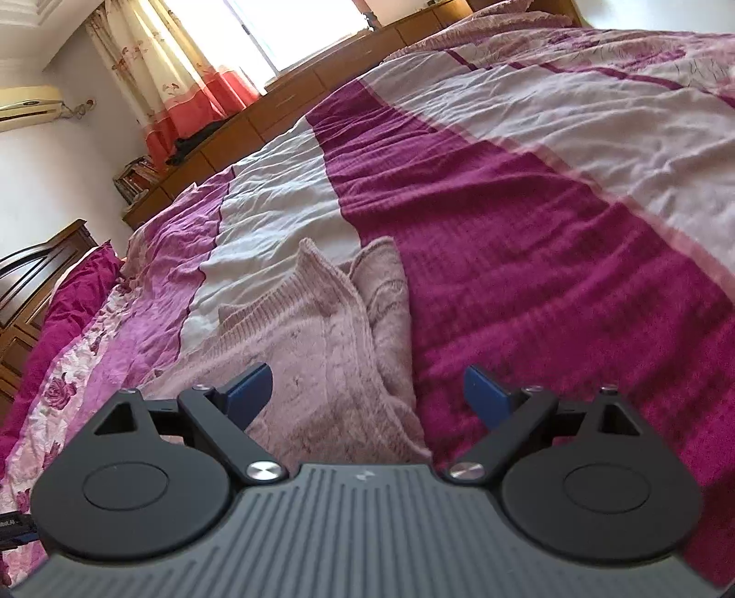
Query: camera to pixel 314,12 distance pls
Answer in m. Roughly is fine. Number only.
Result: 2.0
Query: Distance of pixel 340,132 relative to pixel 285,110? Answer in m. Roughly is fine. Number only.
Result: 1.5
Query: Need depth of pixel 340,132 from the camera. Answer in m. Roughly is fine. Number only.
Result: 0.7
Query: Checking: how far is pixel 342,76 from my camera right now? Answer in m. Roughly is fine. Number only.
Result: 1.9
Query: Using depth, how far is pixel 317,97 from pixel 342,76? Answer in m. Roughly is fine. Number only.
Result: 0.2
